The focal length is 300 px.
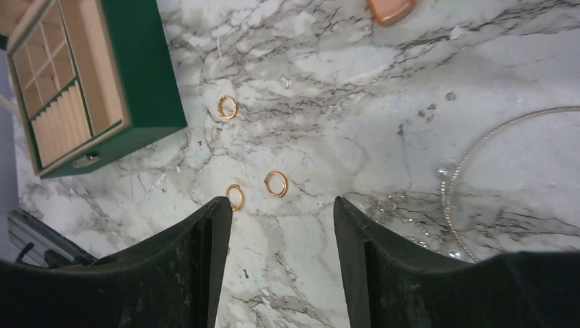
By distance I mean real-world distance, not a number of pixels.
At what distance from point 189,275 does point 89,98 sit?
11.52 inches

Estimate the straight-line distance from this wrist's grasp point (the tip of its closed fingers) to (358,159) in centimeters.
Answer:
8.9

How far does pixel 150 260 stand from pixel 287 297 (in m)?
0.217

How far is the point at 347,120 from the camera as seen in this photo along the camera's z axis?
0.217m

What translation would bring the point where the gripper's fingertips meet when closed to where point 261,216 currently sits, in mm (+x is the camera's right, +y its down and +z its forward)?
(-22, 27, 120)

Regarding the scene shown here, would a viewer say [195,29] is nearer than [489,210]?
No

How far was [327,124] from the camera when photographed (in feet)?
0.740

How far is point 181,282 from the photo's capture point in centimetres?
8.4

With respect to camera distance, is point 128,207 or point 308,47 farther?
point 128,207

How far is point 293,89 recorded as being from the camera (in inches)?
9.32

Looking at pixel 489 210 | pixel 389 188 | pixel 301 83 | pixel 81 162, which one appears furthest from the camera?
pixel 81 162

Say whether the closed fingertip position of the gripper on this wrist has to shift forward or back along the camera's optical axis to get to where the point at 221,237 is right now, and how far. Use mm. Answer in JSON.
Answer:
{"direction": "back", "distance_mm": 21}

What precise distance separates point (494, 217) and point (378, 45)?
0.430ft

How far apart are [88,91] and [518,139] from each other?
36.7cm

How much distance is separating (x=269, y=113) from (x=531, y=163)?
0.182 metres

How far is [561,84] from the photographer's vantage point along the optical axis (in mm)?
154

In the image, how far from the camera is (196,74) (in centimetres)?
29.1

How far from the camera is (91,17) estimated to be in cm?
30.3

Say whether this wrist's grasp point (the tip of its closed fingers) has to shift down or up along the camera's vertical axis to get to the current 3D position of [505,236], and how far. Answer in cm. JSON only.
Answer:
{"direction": "down", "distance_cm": 2.3}

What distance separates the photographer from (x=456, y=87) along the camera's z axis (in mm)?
179

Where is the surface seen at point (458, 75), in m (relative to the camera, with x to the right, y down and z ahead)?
(0.101, -0.054, 0.177)

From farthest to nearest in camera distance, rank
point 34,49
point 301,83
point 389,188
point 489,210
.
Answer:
point 34,49, point 301,83, point 389,188, point 489,210

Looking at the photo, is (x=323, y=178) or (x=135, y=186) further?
(x=135, y=186)

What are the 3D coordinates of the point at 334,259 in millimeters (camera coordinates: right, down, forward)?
(34, 74, 236)

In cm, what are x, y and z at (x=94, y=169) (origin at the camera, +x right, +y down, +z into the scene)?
(-27.3, 0.5, 40.8)

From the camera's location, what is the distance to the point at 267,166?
0.852ft

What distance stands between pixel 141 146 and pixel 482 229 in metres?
0.339
